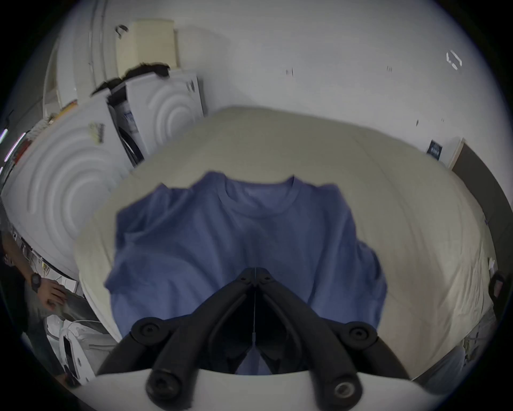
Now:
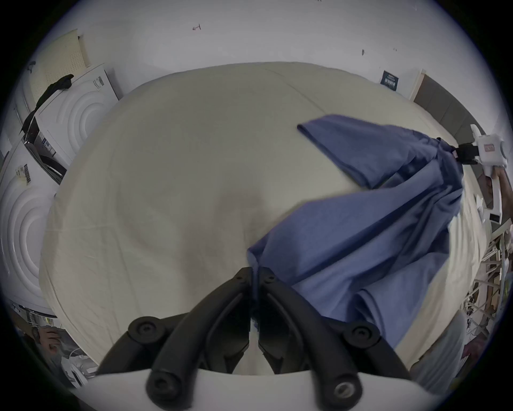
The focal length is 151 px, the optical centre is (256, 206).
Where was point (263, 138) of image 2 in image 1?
[370, 204]
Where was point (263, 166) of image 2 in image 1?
[373, 223]
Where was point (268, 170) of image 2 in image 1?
[376, 226]
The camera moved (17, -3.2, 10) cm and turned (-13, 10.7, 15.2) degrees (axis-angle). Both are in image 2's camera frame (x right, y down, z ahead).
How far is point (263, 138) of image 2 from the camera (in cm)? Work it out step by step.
Match in image 1: (370, 204)
Lens distortion: too large to triangulate
Depth ≈ 20.2 cm
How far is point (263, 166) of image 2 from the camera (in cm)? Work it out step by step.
Match in image 1: (373, 223)
Lens distortion: too large to triangulate
Depth ≈ 17.8 cm
